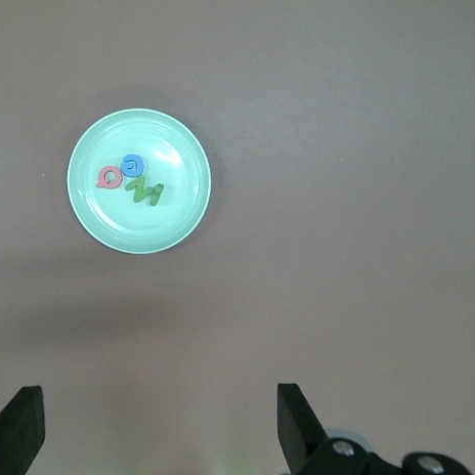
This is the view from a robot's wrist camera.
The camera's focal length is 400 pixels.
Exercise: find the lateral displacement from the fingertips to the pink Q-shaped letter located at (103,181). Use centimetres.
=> Left: 10.3 cm
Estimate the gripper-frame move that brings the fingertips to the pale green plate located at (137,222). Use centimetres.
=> Left: 5.6 cm; up: 4.7 cm; forward: 41.9 cm
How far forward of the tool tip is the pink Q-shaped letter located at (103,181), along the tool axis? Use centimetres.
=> Approximately 41.5 cm
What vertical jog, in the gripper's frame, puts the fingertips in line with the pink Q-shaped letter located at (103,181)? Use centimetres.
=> Up: 10.6 cm
